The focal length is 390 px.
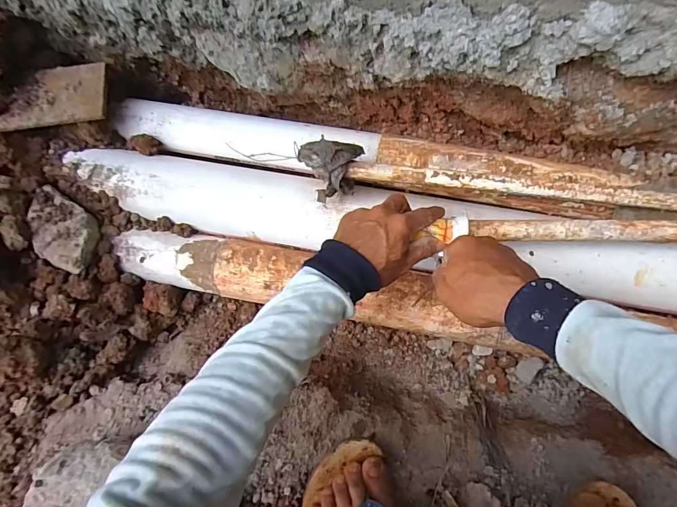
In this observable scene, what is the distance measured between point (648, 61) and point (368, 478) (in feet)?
1.775

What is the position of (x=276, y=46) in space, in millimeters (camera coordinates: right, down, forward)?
(-73, -253, 490)

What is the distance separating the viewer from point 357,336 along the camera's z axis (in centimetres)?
64.6

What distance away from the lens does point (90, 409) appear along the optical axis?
0.544 meters

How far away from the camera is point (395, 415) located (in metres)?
0.531

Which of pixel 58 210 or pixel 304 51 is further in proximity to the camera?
pixel 58 210

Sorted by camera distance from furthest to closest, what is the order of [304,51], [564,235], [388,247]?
[304,51], [564,235], [388,247]

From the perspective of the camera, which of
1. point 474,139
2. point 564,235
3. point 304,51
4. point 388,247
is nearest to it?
point 388,247

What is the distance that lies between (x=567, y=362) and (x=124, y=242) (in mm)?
616

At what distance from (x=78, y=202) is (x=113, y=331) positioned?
0.644ft

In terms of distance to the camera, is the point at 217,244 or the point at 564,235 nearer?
the point at 564,235

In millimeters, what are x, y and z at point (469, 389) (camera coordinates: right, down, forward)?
(198, 203, 574)

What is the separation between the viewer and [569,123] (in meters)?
0.476

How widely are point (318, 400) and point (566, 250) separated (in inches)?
15.41

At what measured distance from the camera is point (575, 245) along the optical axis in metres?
0.510

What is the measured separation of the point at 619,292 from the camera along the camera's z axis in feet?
1.651

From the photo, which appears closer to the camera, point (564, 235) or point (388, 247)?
point (388, 247)

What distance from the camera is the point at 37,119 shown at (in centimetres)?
59.9

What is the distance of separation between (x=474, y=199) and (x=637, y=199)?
0.202 meters

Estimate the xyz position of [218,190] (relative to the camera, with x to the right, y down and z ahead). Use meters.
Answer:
(-0.172, -0.092, 0.597)

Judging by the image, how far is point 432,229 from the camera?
44.7 centimetres

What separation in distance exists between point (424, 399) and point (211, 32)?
1.886ft

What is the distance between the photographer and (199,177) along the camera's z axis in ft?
1.981
